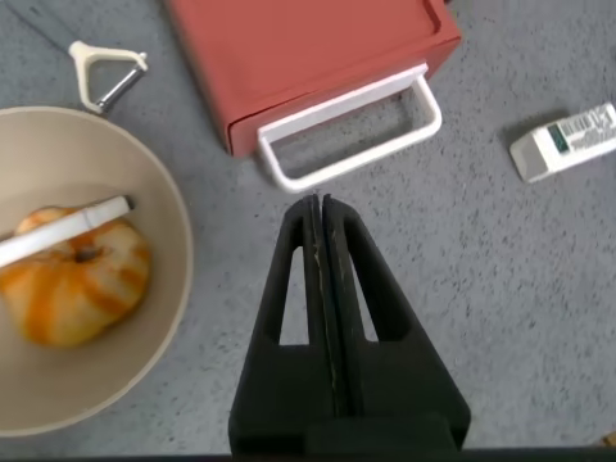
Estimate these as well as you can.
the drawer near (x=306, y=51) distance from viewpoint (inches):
12.1
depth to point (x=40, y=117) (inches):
10.1
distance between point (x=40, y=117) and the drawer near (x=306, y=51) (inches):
7.4
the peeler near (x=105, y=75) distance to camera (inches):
14.1
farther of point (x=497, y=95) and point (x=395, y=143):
point (x=497, y=95)
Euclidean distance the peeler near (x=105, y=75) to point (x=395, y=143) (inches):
10.3
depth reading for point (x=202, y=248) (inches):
13.7
